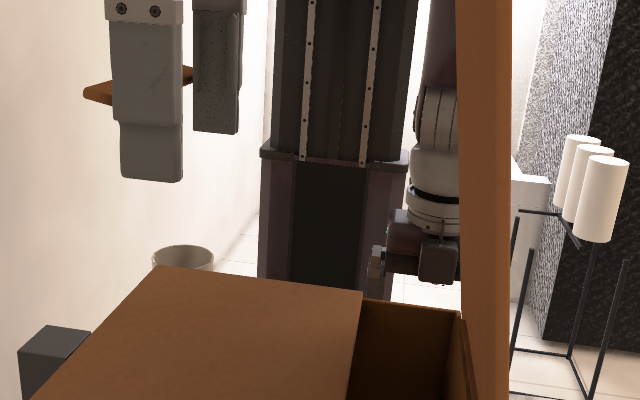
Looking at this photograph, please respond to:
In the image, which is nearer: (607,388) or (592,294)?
(607,388)

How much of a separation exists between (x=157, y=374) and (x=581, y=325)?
207.1 centimetres

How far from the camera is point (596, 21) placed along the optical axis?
6.493 ft

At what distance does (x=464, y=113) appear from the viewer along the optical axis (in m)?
0.375

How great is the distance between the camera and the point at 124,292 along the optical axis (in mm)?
1689

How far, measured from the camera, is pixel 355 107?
0.956 m

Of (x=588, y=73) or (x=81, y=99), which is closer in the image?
(x=81, y=99)

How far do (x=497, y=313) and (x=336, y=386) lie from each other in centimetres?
16.2

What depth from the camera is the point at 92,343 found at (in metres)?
0.405

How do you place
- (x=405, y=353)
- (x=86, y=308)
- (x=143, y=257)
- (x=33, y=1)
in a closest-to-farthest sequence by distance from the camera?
1. (x=405, y=353)
2. (x=33, y=1)
3. (x=86, y=308)
4. (x=143, y=257)

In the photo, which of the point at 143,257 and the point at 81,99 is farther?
the point at 143,257

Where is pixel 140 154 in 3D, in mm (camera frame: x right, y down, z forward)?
(-84, -21, 284)

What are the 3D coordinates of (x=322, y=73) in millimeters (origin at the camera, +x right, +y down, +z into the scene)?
(4, -198, 947)

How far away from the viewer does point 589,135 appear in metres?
1.933

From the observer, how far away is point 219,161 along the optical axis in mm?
2458

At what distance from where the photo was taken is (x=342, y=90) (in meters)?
0.948

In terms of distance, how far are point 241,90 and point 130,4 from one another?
245.7cm

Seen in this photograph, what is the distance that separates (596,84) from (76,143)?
1535 millimetres

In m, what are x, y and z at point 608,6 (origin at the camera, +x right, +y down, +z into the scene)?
(0.894, -0.599, 1.875)

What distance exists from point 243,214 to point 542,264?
1404mm

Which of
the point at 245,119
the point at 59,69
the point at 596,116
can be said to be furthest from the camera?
the point at 245,119

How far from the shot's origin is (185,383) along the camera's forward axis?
1.222ft

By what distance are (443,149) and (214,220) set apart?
202.8 cm
